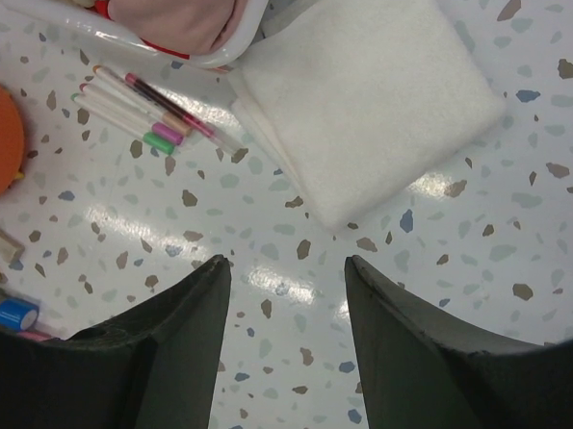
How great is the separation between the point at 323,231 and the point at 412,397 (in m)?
0.304

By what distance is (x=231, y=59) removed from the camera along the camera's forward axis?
271 mm

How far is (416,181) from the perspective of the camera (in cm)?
35.6

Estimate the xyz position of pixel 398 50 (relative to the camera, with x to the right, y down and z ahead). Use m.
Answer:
(0.095, -0.140, 0.320)

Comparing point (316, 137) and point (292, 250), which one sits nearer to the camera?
point (316, 137)

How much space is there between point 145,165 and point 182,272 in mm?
118

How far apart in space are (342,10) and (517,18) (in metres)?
0.160

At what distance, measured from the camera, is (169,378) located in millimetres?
75

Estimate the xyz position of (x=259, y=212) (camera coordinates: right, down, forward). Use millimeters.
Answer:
(-27, -2, 381)

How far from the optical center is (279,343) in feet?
1.265

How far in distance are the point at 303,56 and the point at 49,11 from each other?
20.3cm

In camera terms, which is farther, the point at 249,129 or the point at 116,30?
the point at 249,129

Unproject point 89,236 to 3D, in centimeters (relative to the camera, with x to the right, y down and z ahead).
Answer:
(-21.5, 2.3, 41.1)

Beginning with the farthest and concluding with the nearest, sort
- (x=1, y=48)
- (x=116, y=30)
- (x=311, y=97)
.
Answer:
1. (x=1, y=48)
2. (x=311, y=97)
3. (x=116, y=30)

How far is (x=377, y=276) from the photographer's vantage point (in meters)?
0.115

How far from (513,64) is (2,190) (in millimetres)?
522

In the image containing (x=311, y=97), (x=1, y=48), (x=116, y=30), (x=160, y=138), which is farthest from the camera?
(x=1, y=48)

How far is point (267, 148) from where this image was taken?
36.5cm

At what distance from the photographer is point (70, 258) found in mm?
416

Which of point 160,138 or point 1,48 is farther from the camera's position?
point 1,48

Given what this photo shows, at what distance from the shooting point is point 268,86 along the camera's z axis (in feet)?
1.118

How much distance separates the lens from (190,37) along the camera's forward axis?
0.253m

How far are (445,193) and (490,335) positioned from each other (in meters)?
0.302
